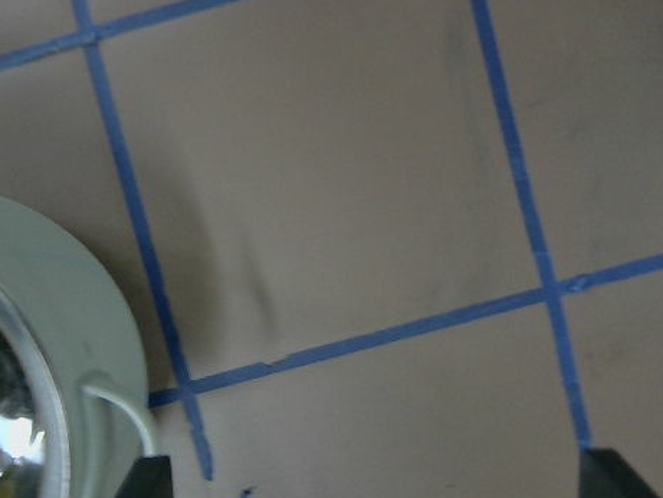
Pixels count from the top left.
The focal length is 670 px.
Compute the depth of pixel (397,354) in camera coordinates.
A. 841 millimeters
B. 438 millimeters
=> B. 438 millimeters
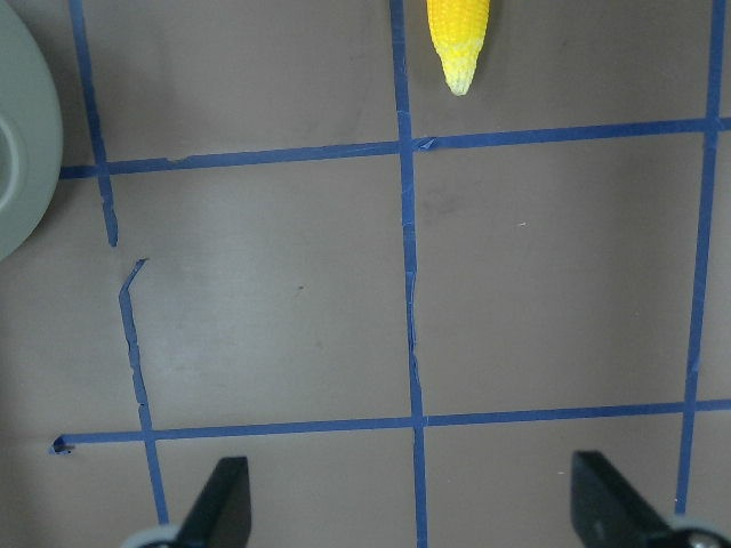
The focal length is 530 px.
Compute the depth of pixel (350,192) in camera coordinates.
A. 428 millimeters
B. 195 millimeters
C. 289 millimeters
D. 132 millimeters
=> A. 428 millimeters
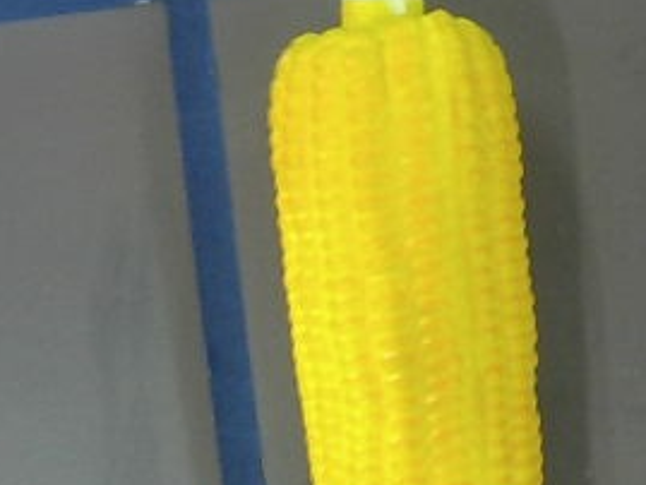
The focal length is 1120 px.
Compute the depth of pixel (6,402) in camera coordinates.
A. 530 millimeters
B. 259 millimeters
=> B. 259 millimeters
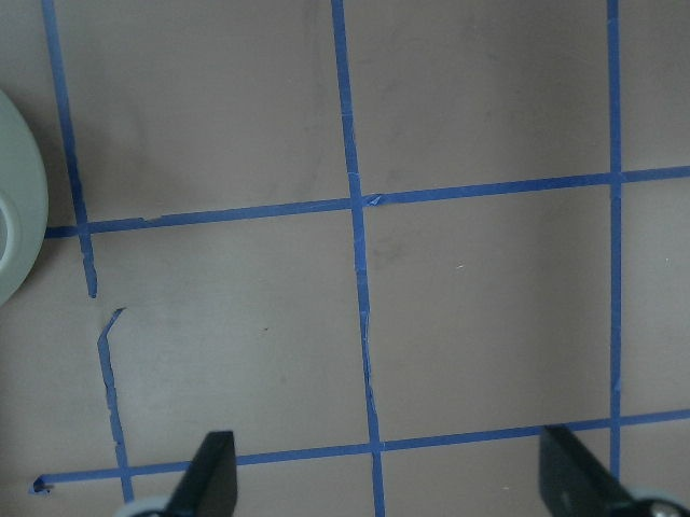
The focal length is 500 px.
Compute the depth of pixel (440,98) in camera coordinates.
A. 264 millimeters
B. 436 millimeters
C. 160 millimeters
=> B. 436 millimeters
